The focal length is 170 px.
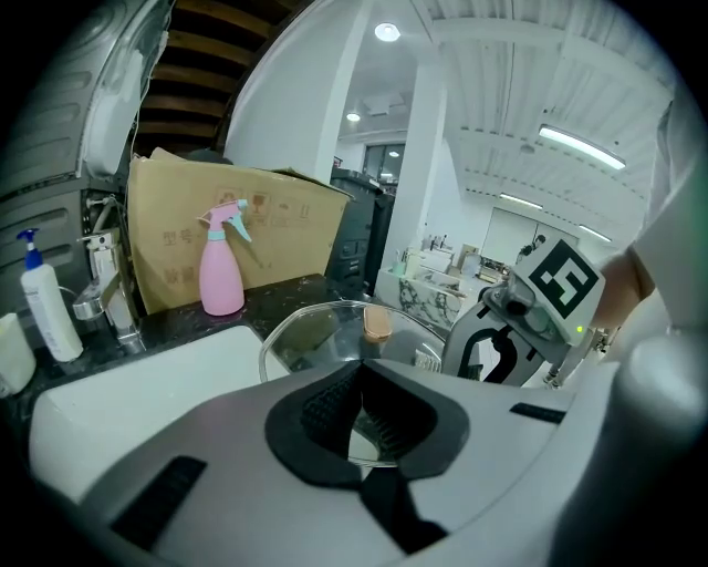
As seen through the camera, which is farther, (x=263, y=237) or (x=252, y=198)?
(x=263, y=237)

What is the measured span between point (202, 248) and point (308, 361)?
0.942ft

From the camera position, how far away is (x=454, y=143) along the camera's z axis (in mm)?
2176

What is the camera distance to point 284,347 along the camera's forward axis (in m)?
0.235

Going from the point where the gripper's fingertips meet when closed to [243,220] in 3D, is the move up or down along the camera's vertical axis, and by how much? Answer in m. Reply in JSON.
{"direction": "up", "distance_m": 0.174}

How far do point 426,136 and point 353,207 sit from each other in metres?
0.870

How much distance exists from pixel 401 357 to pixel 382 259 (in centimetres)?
136.9

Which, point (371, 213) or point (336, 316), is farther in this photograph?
point (371, 213)

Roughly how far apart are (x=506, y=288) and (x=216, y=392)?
34.3cm

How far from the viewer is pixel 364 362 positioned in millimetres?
101

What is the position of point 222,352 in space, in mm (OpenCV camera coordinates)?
(-205, 113, 207)

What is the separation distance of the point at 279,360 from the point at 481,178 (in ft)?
17.931

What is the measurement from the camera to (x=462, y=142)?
2.181 metres

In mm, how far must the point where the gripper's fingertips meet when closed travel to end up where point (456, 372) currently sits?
103

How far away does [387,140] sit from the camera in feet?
14.115

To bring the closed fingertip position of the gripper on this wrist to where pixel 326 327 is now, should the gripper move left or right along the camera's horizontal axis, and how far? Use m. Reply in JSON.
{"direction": "left", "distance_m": 0.062}

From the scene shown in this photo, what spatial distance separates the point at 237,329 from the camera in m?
0.254

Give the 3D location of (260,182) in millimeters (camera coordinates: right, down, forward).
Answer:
(-189, -195, 280)

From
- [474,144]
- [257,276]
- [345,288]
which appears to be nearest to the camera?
[257,276]

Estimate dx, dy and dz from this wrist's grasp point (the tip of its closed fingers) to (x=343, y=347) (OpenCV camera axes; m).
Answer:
(-0.028, 0.057, 0.152)

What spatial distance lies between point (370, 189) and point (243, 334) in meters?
1.176

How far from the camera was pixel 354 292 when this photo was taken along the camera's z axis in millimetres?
464

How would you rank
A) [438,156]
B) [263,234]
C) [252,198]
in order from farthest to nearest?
[438,156]
[263,234]
[252,198]

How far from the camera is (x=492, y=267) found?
4429 millimetres

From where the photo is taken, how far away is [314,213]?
42.9 cm

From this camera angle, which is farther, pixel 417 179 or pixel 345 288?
pixel 417 179

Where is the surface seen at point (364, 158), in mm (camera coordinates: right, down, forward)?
(327, -4422, 5331)
